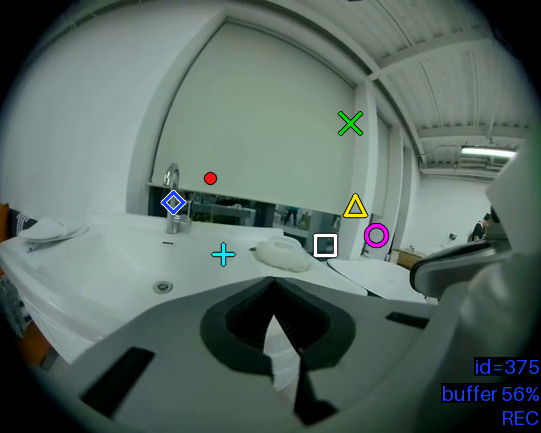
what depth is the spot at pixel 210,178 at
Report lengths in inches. 26.1 inches
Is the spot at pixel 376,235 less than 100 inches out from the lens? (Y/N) Y
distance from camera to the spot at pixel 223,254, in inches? 16.0 inches
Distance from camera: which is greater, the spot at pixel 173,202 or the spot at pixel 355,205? the spot at pixel 355,205
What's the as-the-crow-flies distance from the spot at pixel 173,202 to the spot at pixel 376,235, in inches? 94.2 inches
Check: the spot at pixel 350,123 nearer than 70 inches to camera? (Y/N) Y
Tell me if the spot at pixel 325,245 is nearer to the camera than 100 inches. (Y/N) Y
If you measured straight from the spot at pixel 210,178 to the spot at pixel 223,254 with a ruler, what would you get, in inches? 18.2 inches
